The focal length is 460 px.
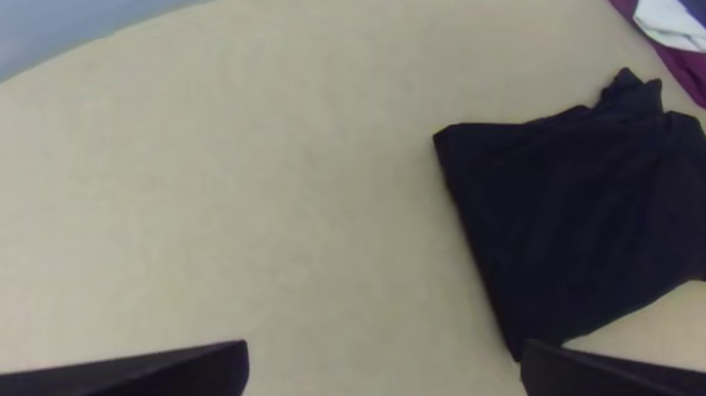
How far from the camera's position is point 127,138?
1.065ft

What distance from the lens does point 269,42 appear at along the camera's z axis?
15.00 inches

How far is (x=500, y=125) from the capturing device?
0.37 m

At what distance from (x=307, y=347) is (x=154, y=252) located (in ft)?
0.40

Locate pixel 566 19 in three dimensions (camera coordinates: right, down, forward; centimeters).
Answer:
(24.2, -21.3, 46.8)

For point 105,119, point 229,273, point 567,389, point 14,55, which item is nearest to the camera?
point 567,389

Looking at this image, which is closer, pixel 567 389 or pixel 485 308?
pixel 567 389

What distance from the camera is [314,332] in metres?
0.29

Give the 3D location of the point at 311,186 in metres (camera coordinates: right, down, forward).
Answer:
(-0.030, -0.008, 0.330)

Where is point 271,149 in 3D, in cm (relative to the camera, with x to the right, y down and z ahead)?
(-6.0, -3.6, 33.8)

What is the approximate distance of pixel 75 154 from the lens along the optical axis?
31.2 centimetres

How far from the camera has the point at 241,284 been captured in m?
0.29

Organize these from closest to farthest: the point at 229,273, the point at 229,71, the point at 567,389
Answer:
the point at 567,389, the point at 229,273, the point at 229,71

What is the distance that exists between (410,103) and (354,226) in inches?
4.75

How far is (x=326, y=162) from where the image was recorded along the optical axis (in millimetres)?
339

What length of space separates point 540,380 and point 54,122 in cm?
38.3

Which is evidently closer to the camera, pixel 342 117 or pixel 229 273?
pixel 229 273

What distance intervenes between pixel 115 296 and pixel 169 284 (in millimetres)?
40

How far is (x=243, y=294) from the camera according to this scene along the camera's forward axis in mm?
290

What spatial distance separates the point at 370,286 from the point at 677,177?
0.996 feet

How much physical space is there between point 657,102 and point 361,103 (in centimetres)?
29.5

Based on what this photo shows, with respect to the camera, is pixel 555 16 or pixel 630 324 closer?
pixel 630 324

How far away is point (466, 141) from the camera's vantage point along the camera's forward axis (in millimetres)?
350
